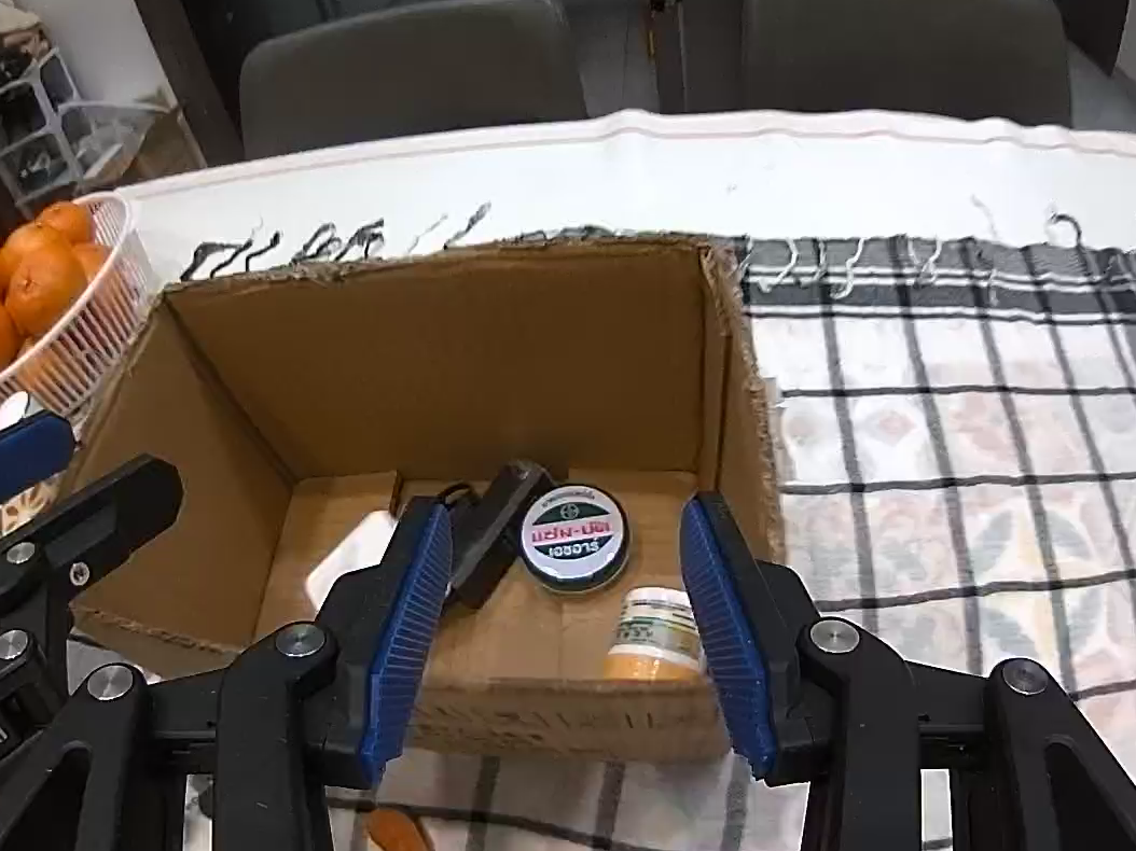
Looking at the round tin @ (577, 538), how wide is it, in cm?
4.7
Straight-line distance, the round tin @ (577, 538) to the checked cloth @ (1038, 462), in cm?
24.9
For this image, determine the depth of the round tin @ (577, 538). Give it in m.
0.275
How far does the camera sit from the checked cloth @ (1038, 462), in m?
0.285
